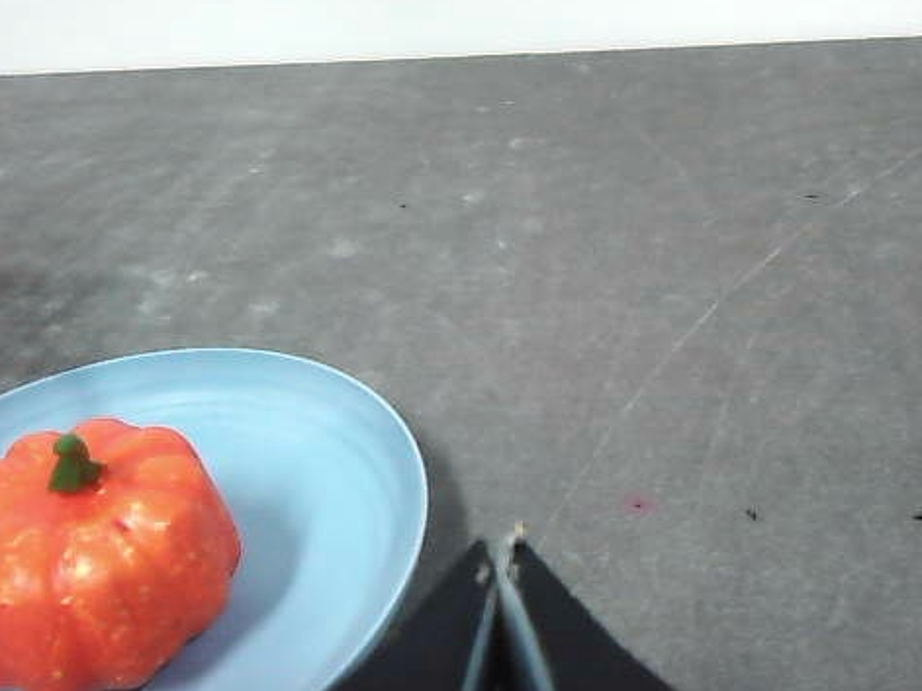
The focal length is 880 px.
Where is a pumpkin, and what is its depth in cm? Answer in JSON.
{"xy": [83, 558], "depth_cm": 22.3}
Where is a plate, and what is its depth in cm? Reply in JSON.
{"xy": [325, 455], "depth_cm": 32.3}
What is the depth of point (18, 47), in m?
0.769
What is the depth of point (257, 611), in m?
0.272
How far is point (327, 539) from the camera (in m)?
0.293
